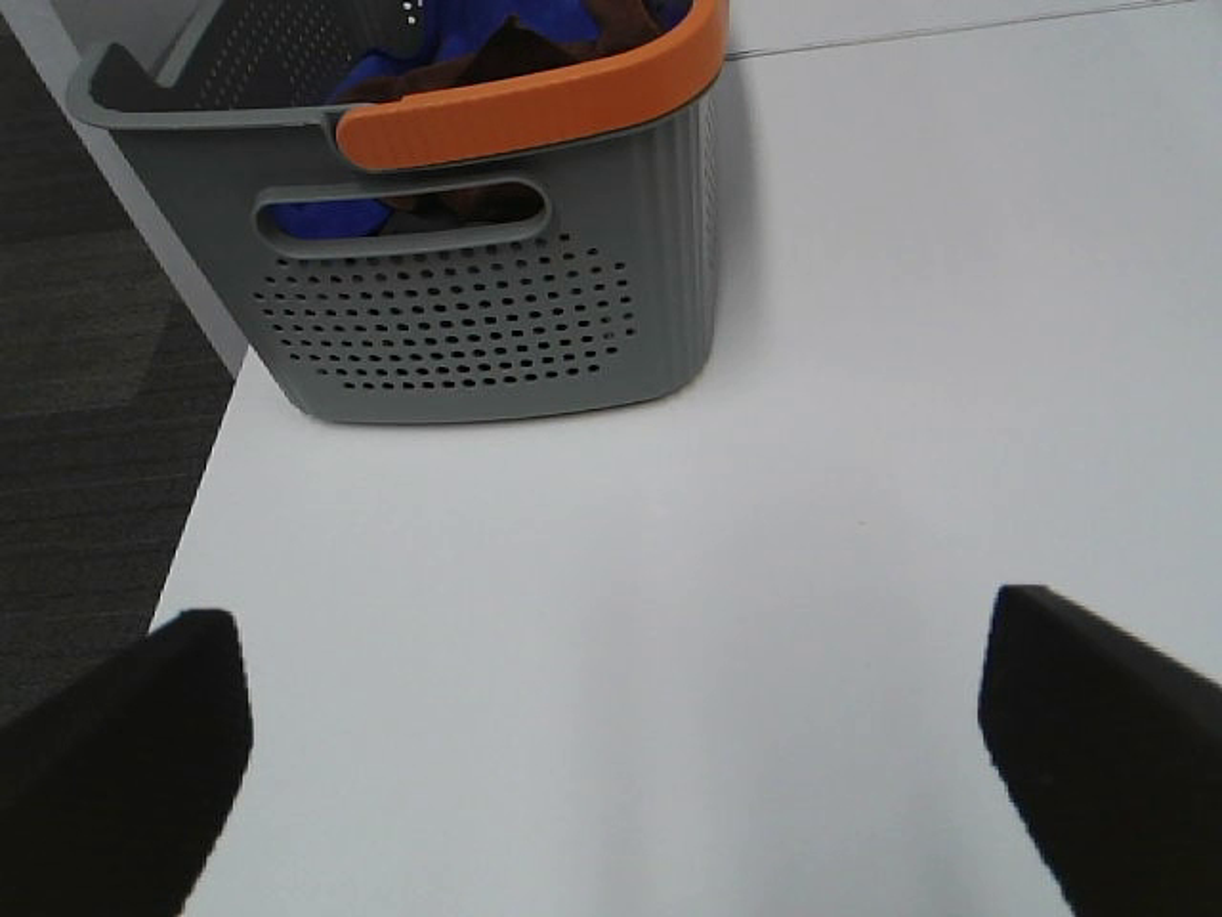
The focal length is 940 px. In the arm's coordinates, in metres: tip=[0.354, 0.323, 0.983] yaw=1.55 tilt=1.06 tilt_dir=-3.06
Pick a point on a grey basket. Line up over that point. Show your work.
Grey basket: at (575, 306)
Spot straight below the gripper: below the picture
Offset right in the picture ≈ -0.040 m
Offset up in the picture ≈ 0.254 m
Picture right, in the arm's axes = (cos(yaw), sin(yaw)) = (cos(1.55), sin(1.55)) = (0.021, 1.000)
Picture up, in the arm's axes = (-sin(yaw), cos(yaw)) = (-1.000, 0.021)
Move = offset right · picture right + offset up · picture up = -0.040 · (0.021, 1.000) + 0.254 · (-1.000, 0.021) = (-0.255, -0.035) m
Goal = tip + move = (0.354, 0.323) + (-0.255, -0.035) = (0.099, 0.288) m
Length of the move = √((-0.255)² + (-0.035)²) = 0.257 m
Already lined up (within 0.02 m)? 0.257 ≥ 0.02, so no
